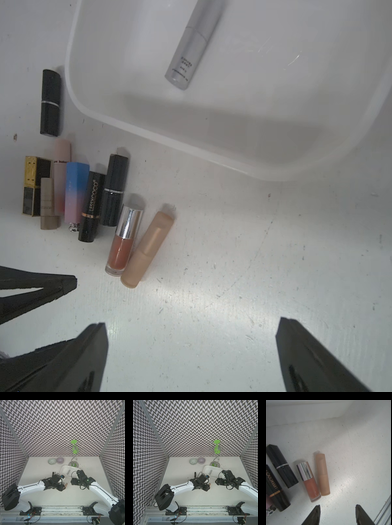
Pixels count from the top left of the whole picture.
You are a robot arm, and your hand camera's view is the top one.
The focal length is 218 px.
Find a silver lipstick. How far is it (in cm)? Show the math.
Position in the image: (195, 44)
Edge pixels: (182, 35), (206, 46)
Apparent span = √((206 − 182)² + (46 − 35)²) = 26 px
Actual span ≈ 2.5 cm
Distance = focal length × actual span ÷ apparent span = 218 × 2.5 ÷ 26 = 21.0 cm
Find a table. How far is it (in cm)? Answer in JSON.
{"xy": [289, 254], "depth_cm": 18.7}
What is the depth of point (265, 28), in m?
0.192
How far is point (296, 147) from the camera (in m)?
0.183
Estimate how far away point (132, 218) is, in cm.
23.4
